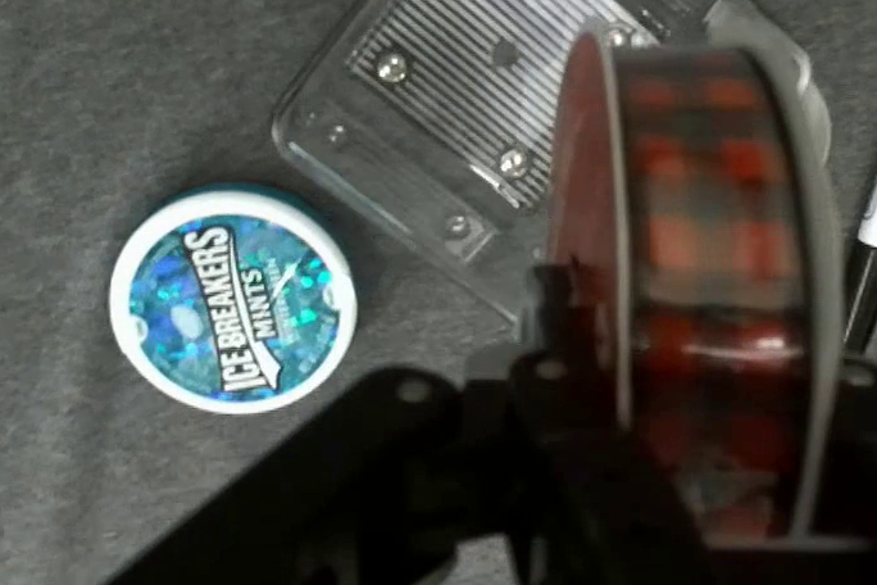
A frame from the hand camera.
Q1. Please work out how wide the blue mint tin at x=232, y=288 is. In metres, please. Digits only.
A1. 0.076

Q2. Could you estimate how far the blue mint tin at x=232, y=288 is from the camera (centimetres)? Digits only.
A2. 30.0

